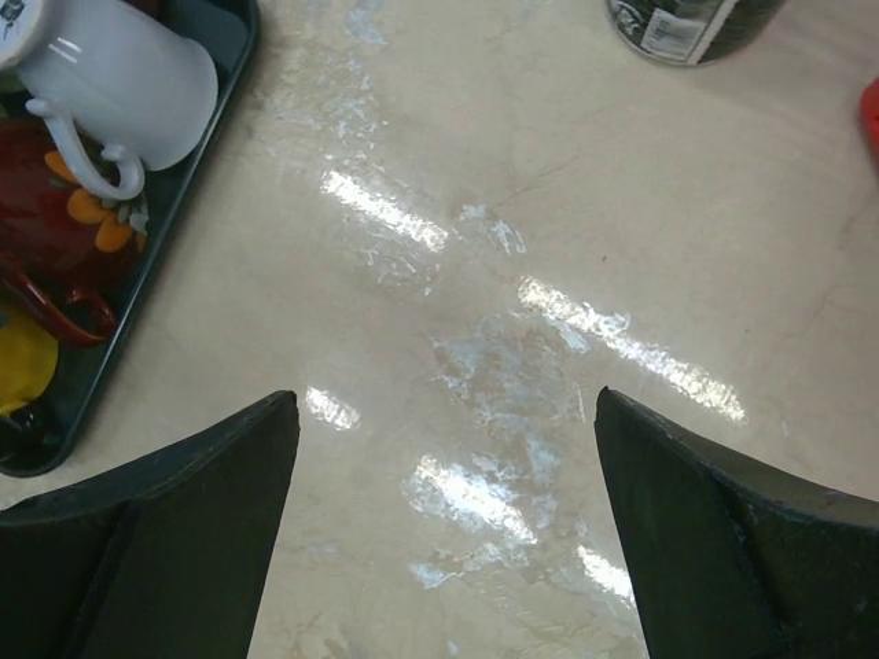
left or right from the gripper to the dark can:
right
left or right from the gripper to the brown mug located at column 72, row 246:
left
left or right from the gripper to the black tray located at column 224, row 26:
left
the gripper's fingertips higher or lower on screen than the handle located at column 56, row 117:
lower
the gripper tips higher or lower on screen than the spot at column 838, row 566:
higher
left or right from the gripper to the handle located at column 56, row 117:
left
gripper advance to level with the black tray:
28.9 centimetres
